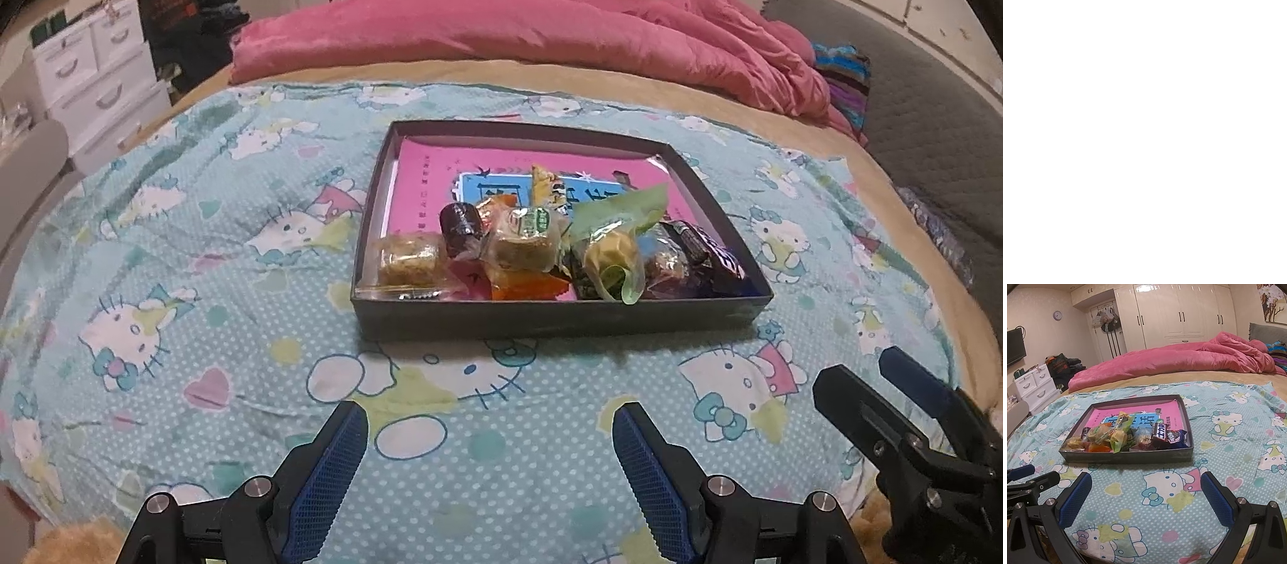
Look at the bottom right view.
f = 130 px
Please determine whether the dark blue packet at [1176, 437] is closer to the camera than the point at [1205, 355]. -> yes
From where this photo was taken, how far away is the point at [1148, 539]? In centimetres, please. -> 13.6 centimetres
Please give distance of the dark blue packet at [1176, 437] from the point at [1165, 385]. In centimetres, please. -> 34.7 centimetres
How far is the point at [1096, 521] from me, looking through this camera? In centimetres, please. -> 16.5 centimetres
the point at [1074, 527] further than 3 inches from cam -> yes
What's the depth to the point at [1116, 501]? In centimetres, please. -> 19.3 centimetres
